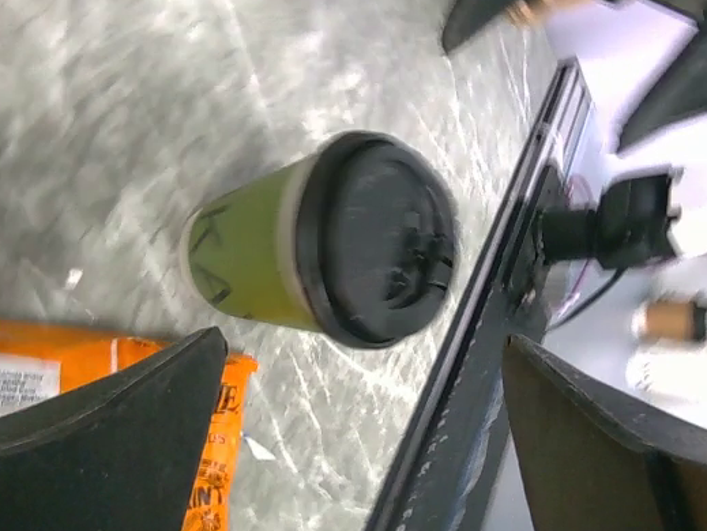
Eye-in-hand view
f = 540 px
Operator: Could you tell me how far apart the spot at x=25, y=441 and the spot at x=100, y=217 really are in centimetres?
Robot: About 19.4 cm.
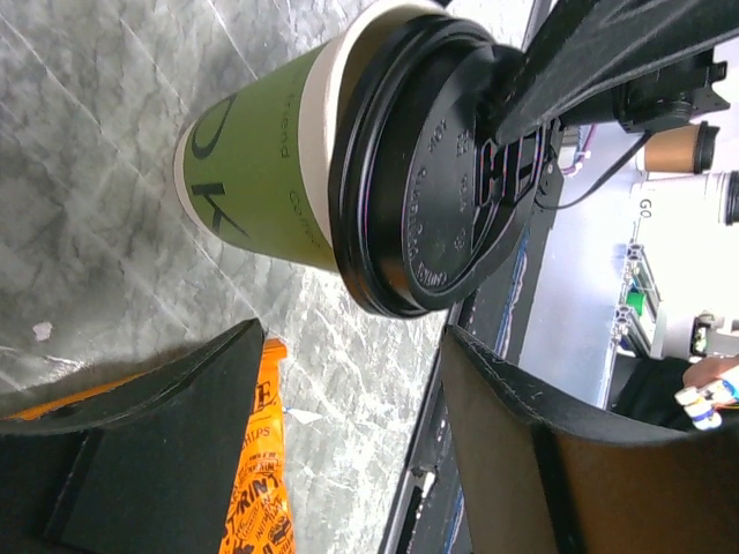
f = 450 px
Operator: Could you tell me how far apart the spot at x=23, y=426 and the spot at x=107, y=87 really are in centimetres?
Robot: About 14.7 cm.
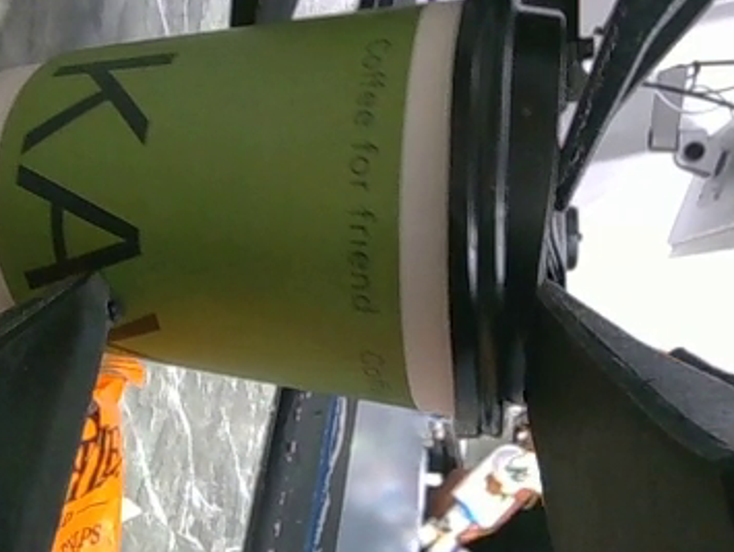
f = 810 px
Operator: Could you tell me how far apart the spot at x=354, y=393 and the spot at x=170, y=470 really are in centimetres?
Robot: About 15.2 cm.
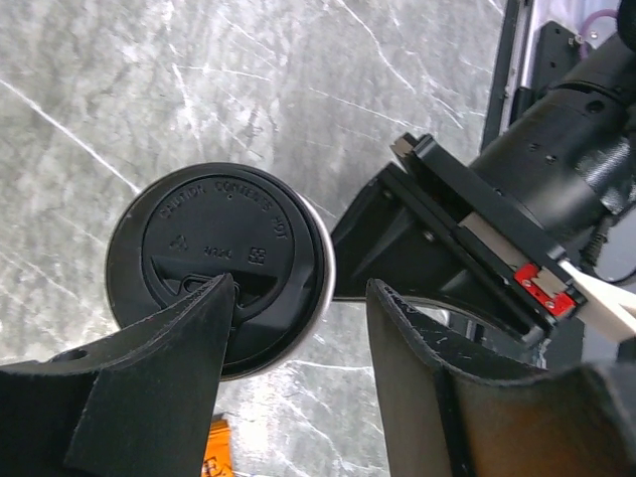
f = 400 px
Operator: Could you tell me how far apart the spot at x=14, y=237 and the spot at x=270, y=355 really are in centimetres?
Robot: About 18.7 cm.
